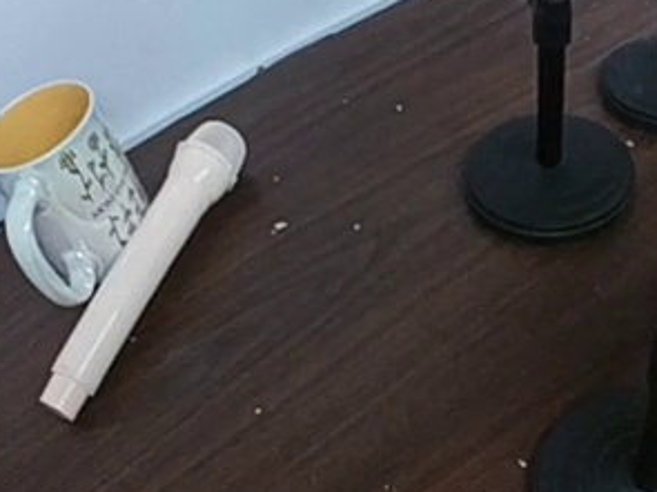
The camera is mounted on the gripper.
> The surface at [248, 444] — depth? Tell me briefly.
Around 41.4 centimeters.
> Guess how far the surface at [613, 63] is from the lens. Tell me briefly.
The camera is 53.1 centimeters from the surface at [613, 63].
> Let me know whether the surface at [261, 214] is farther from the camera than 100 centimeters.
No.
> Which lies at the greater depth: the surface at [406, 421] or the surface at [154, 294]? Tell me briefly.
Farther: the surface at [154, 294]
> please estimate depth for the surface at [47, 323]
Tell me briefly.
I'd say 51.2 centimeters.
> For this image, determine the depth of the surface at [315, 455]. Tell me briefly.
Approximately 39.9 centimeters.
